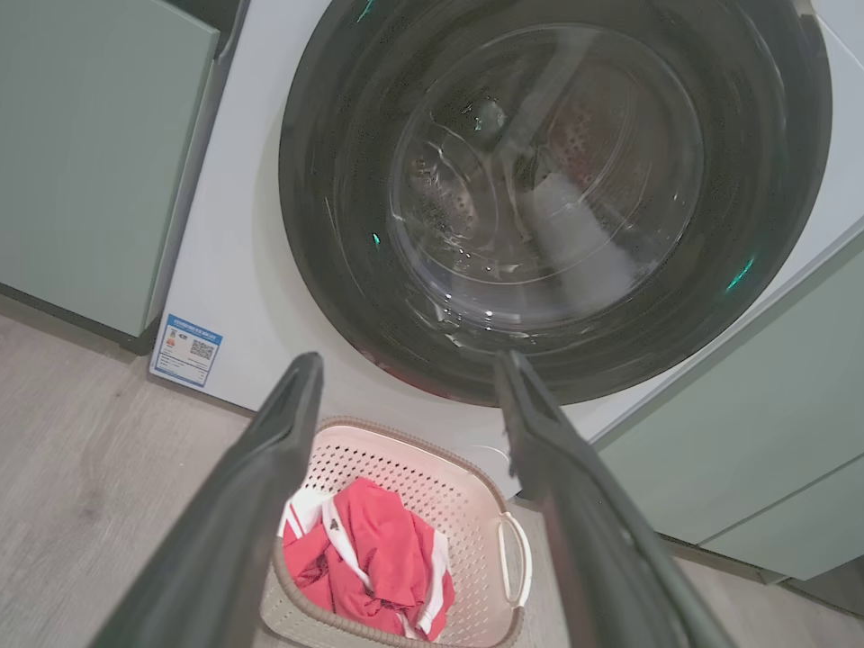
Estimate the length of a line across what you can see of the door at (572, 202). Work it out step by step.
Physical span ≈ 49.2 cm
Edge pixels: (281, 202), (813, 202)
Span in the image = 813 − 281 = 532 px
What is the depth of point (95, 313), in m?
0.555
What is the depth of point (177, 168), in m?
0.437
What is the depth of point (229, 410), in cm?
66.4
